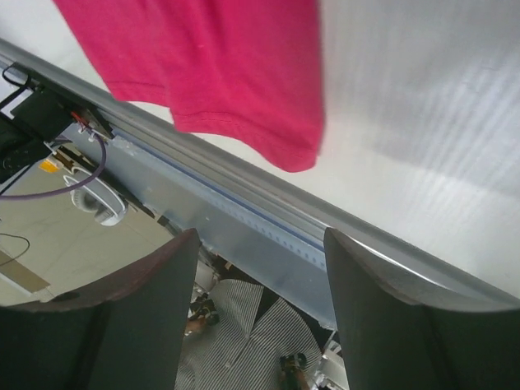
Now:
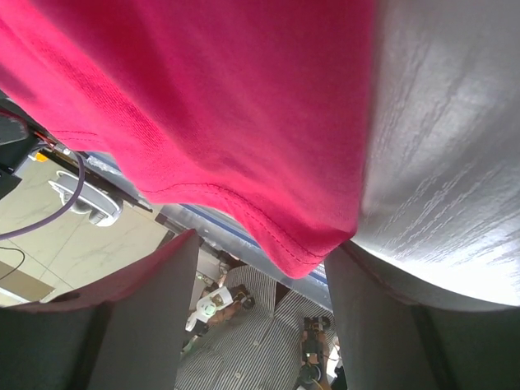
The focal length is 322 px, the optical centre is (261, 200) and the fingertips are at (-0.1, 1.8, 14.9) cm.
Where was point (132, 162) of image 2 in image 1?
[177, 84]
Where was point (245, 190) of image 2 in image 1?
[251, 113]
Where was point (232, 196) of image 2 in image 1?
[241, 120]
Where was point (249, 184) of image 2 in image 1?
[255, 102]
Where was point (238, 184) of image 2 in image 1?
[246, 108]
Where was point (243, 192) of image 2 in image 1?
[249, 116]
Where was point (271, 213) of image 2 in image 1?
[270, 126]
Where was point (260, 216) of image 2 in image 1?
[261, 131]
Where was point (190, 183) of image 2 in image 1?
[211, 111]
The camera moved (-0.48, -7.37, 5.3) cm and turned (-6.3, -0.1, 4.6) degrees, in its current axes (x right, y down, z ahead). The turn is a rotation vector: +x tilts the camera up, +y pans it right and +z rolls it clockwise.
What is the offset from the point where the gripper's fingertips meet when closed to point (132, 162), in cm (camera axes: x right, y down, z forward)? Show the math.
Same point in image 1: (177, 84)
Lens distortion: small
Without the rotation = (177, 84) rotated by (6.3, 0.1, -4.6) degrees = (163, 50)
Disparity in y = 50 − 162 = -112 px
Pixels from centre = 50 − 200 = -150 px
Depth = (focal length × move down − pixels from centre × move ahead) / disparity = (322 × (-7.37) − (-150) × 5.3) / (-112) = (-2373.14 − (-795)) / (-112) = -1578.14 / (-112) = 14.1 cm
Right of the camera = (x − centre x) × depth / focal length = (132 − 261) × 14.1 / 322 = -5.6 cm
Down from the camera = (y − centre y) × depth / focal length = (162 − 200) × 14.1 / 322 = -1.7 cm
Offset = (right, down, depth) − fingertips = (-5.6, -1.7, 14.1) − (-0.1, 1.8, 14.9) = (-5.5, -3.5, -0.8) cm
Between the fingers? no
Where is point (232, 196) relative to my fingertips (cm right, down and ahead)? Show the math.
Same point in image 1: (241, 120)
Lens distortion: small
Without the rotation = (241, 120) rotated by (6.3, 0.1, -4.6) degrees = (233, 83)
Disparity in y = 83 − 196 = -113 px
Pixels from centre = 83 − 200 = -117 px
Depth = (focal length × move down − pixels from centre × move ahead) / disparity = (322 × (-7.37) − (-117) × 5.3) / (-113) = (-2373.14 − (-620.1)) / (-113) = -1753.04 / (-113) = 15.5 cm
Right of the camera = (x − centre x) × depth / focal length = (232 − 261) × 15.5 / 322 = -1.4 cm
Down from the camera = (y − centre y) × depth / focal length = (196 − 200) × 15.5 / 322 = -0.2 cm
Offset = (right, down, depth) − fingertips = (-1.4, -0.2, 15.5) − (-0.1, 1.8, 14.9) = (-1.3, -2.0, 0.6) cm
Between the fingers? no
